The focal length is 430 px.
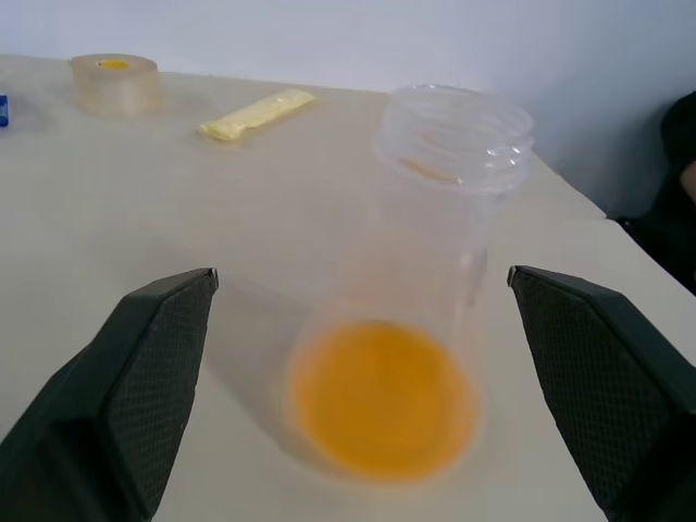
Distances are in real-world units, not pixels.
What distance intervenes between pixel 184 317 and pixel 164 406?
0.017 metres

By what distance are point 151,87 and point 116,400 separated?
0.525m

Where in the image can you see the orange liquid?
(381, 413)

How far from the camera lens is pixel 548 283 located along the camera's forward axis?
8.8cm

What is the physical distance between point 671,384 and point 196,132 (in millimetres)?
491

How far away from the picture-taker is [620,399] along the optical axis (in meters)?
0.065

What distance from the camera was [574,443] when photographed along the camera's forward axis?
7.5 cm

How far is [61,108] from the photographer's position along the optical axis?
0.486 m

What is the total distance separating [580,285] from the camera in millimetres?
82

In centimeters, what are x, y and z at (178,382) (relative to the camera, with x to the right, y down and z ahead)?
(-2.9, 2.2, 7.7)

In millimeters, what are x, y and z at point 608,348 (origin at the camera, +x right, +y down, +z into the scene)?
(42, 14, 67)

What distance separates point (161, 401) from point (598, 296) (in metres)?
0.077

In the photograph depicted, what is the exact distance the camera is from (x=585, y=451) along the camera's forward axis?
72 mm

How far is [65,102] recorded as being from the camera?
0.500 m

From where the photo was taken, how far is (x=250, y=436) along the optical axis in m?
0.190
